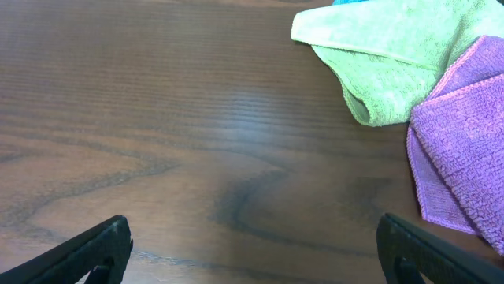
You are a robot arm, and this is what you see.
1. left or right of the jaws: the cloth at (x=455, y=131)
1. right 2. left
1
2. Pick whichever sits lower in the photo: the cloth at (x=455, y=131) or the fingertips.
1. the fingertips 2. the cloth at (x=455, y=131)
1
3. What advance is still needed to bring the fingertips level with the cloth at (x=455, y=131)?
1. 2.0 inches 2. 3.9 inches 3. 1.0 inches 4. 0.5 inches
2
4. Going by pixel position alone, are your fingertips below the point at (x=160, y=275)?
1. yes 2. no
2
